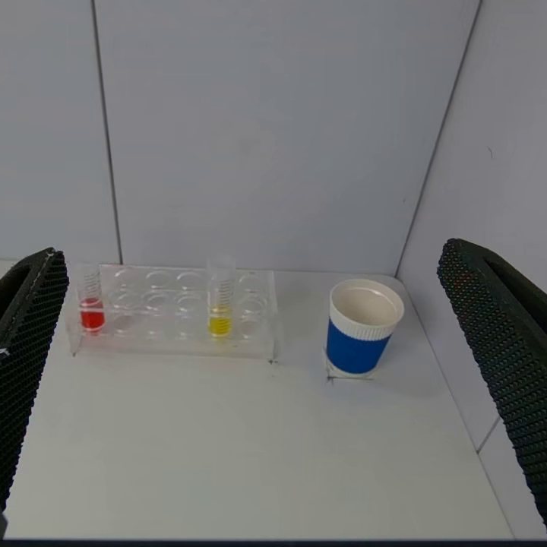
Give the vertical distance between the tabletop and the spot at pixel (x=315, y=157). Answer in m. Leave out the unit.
0.171

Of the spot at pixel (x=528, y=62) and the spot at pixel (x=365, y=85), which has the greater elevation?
spot at pixel (x=528, y=62)

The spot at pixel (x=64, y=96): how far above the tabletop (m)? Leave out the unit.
0.236

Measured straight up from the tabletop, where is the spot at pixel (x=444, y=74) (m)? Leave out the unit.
0.275

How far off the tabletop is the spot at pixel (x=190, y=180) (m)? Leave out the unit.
0.135

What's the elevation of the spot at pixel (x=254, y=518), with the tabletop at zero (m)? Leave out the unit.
0.000

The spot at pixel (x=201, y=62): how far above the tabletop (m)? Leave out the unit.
0.278

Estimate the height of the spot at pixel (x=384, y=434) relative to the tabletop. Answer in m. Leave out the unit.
0.000

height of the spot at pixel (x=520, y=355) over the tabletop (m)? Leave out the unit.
0.366

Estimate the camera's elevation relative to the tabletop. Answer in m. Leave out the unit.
0.432

